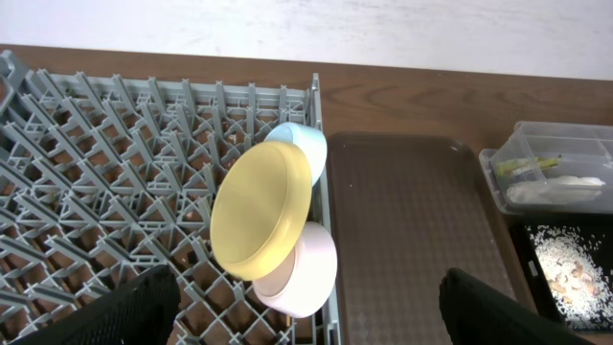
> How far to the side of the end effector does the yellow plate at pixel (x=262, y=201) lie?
Best guess: 5.3 cm to the left.
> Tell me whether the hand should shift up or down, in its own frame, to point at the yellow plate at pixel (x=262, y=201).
Move the gripper down.
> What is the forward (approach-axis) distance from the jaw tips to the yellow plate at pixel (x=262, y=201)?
That'd be 24.1 cm.
